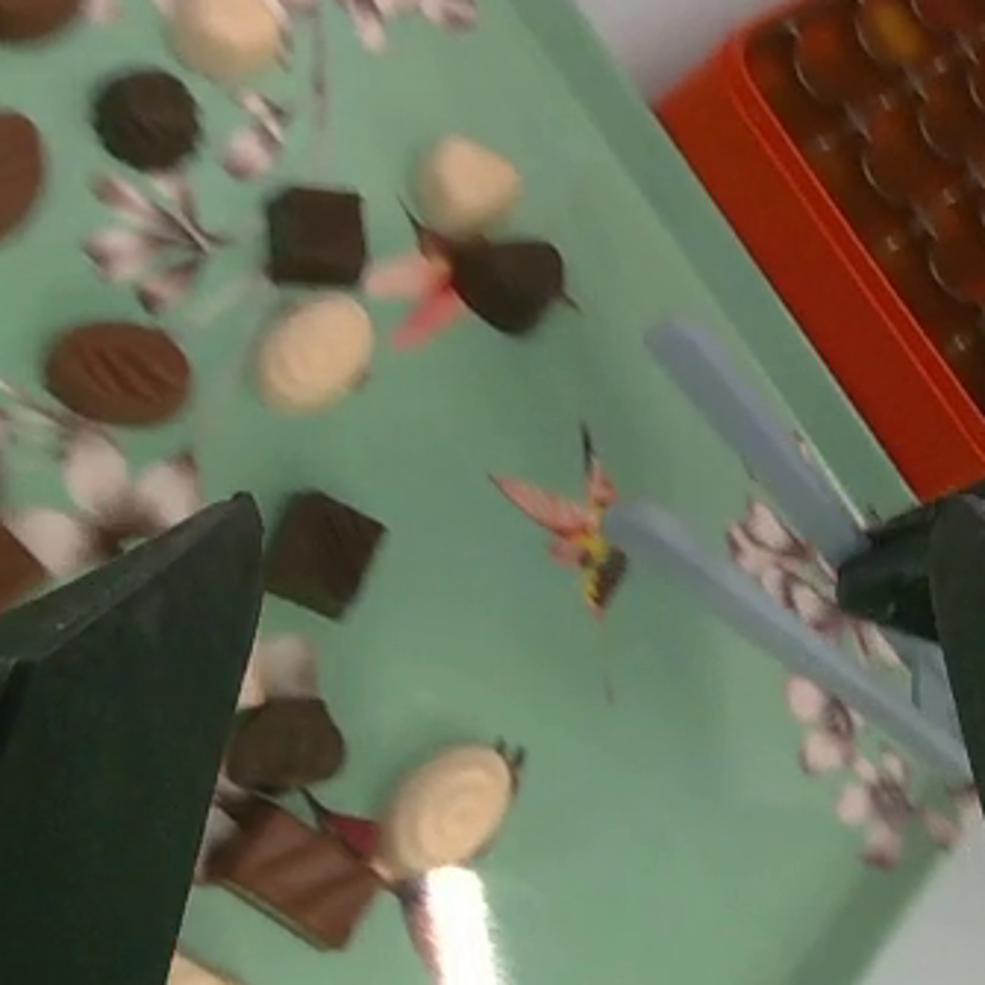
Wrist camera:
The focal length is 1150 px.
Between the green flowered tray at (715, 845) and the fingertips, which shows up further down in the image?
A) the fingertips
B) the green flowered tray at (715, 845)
B
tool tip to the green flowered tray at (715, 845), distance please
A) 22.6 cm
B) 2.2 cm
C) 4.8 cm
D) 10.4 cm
A
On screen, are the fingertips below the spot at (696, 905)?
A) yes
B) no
B
